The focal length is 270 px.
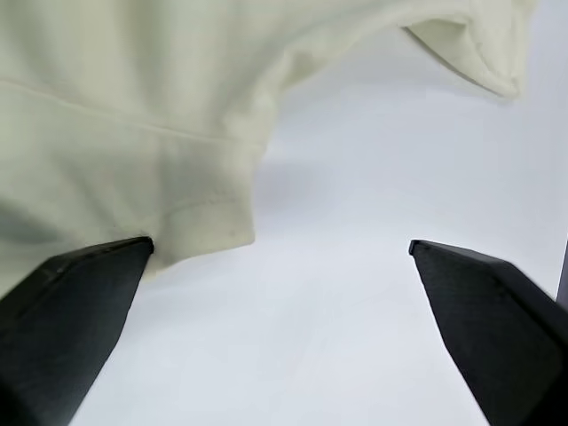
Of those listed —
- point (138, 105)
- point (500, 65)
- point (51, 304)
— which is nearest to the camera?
point (51, 304)

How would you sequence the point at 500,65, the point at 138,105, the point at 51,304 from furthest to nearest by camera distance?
the point at 500,65 → the point at 138,105 → the point at 51,304

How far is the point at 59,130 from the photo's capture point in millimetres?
80

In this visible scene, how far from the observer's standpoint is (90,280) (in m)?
0.07

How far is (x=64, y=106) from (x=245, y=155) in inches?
2.20

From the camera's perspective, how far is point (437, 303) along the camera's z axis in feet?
0.27

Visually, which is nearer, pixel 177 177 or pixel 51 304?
pixel 51 304

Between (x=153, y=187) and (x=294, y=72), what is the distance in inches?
2.75

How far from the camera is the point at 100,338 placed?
0.07 metres

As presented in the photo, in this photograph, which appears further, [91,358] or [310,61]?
[310,61]

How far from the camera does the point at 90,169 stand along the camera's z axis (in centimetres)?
8.6

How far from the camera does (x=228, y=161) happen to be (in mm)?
96

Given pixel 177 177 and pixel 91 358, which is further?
pixel 177 177

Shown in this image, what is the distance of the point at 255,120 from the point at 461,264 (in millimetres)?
81

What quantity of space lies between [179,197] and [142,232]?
0.02 m

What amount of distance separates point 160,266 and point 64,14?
79mm

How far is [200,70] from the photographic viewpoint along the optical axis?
9.1 cm

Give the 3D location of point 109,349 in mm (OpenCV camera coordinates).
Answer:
(-49, 34, 76)

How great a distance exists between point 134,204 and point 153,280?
0.090 feet

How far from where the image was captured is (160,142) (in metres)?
0.09

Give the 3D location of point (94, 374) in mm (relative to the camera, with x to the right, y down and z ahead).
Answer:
(-49, 38, 70)

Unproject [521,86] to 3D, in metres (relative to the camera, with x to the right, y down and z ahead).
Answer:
(0.184, -0.110, 0.206)

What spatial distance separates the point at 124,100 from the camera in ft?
0.28
